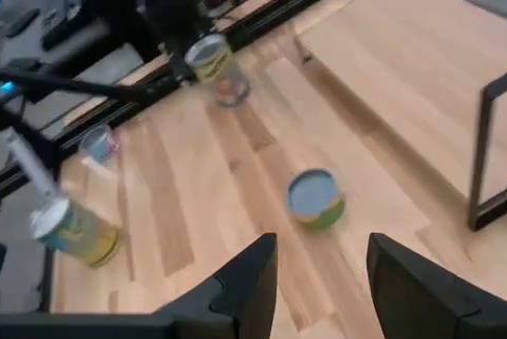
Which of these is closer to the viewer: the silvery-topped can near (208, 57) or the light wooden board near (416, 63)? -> light wooden board
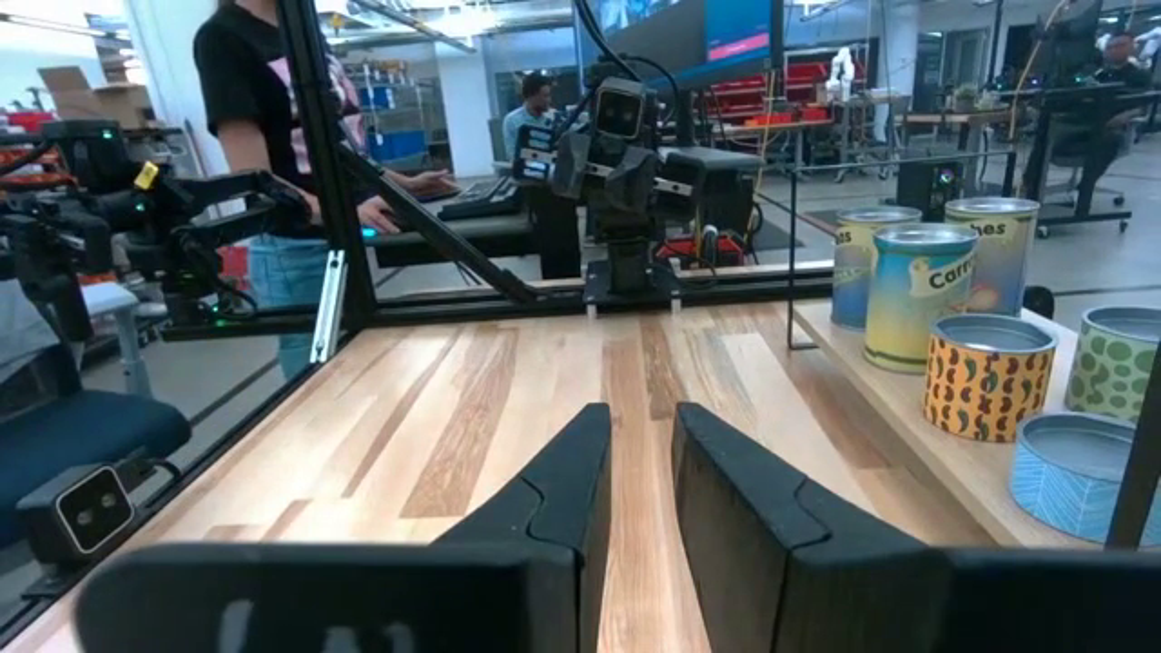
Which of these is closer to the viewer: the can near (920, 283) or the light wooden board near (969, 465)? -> light wooden board
